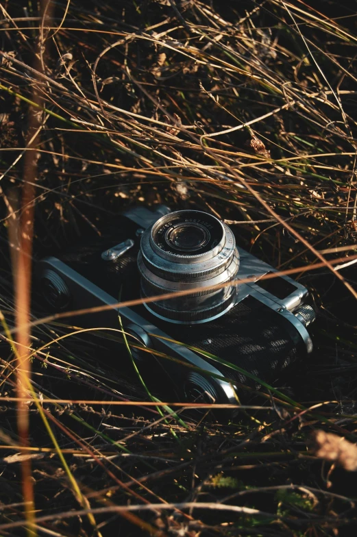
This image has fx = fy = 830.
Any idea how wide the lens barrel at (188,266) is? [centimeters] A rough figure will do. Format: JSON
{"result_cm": 5}
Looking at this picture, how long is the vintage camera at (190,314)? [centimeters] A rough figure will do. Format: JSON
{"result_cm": 13}
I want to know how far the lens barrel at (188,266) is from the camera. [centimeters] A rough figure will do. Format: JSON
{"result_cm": 38}
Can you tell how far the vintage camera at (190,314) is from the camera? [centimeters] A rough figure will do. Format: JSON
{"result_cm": 39}
